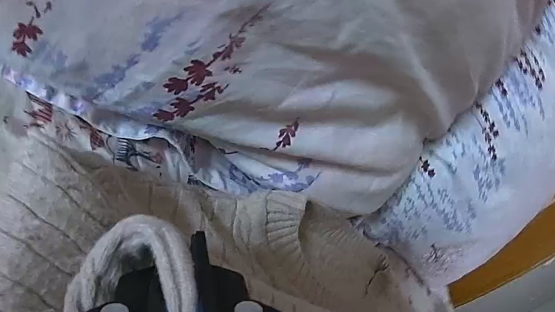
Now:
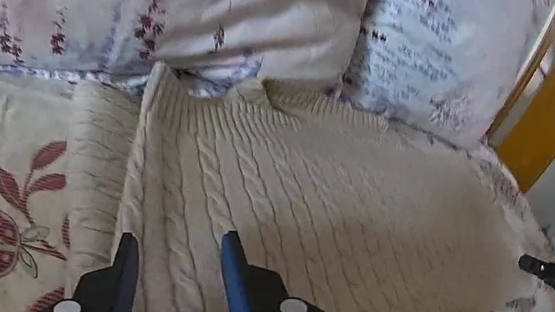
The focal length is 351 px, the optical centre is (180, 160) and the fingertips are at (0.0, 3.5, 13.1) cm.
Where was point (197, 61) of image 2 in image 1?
[234, 146]
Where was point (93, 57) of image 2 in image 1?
[78, 83]
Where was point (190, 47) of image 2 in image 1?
[240, 134]
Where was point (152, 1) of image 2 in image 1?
[228, 44]
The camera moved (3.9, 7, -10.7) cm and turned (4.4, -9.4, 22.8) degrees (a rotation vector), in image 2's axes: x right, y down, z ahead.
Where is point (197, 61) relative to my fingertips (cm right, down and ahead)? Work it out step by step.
In image 1: (234, 146)
Lens distortion: small
Corrected for the turn = (234, 146) rotated by (-4.4, 9.4, -22.8) degrees = (289, 140)
Shift in x = 289 − 197 = 92 px
Pixels from centre = 289 − 180 = 109 px
Depth = (focal length × move right − pixels from centre × move ahead) / shift = (351 × 3.9 − 109 × (-10.7)) / 92 = (1368.9 − (-1166.3)) / 92 = 2535.2 / 92 = 27.6 cm
Right of the camera = (x − centre x) × depth / focal length = (197 − 180) × 27.6 / 351 = 1.3 cm
Down from the camera = (y − centre y) × depth / focal length = (61 − 160) × 27.6 / 351 = -7.8 cm
Offset = (right, down, depth) − fingertips = (1.3, -7.8, 27.6) − (0.0, 3.5, 13.1) = (1.3, -11.3, 14.5) cm
Between the fingers? no
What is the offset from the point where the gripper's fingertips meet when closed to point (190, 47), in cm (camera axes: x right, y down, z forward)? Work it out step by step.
In image 1: (240, 134)
Lens distortion: small
Corrected for the turn = (240, 134) rotated by (-4.4, 9.4, -22.8) degrees = (289, 126)
Shift in x = 289 − 190 = 99 px
Pixels from centre = 289 − 180 = 109 px
Depth = (focal length × move right − pixels from centre × move ahead) / shift = (351 × 3.9 − 109 × (-10.7)) / 99 = (1368.9 − (-1166.3)) / 99 = 2535.2 / 99 = 25.6 cm
Right of the camera ≈ 0.7 cm
Down from the camera ≈ -8.5 cm
Offset = (right, down, depth) − fingertips = (0.7, -8.5, 25.6) − (0.0, 3.5, 13.1) = (0.7, -12.0, 12.5) cm
Between the fingers? no
